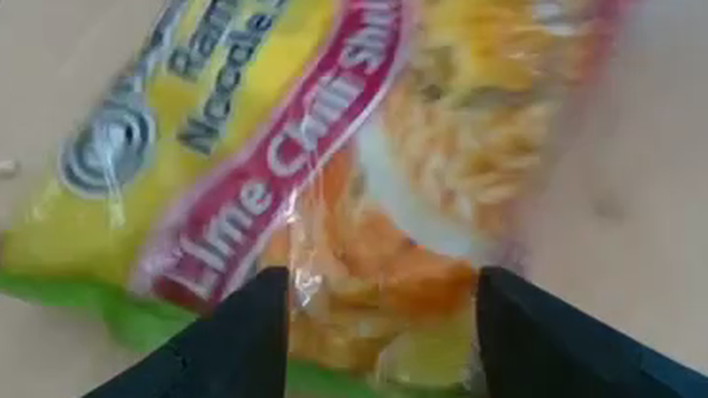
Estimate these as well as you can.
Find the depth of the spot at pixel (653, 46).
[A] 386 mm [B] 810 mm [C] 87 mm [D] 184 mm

[D]

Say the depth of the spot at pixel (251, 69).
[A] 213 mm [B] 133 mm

[B]

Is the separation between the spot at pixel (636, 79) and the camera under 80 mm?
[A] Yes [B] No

[B]

